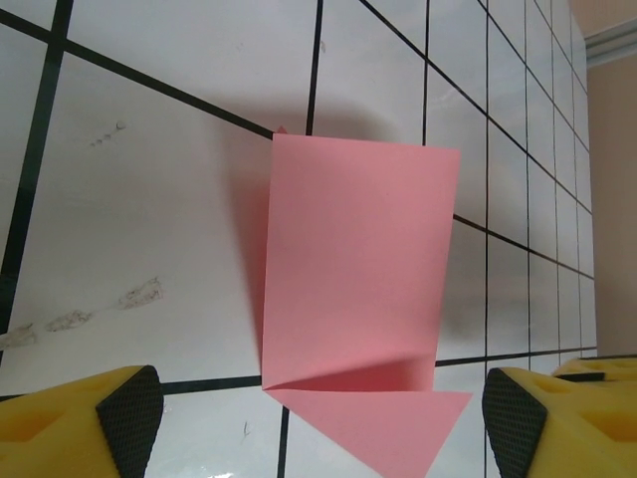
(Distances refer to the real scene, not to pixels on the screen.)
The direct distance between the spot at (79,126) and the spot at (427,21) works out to 24 cm.
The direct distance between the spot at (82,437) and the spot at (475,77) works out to 35 cm.
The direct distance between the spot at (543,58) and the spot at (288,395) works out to 51 cm.
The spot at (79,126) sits 12 cm from the camera.
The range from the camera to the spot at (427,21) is 27 cm.
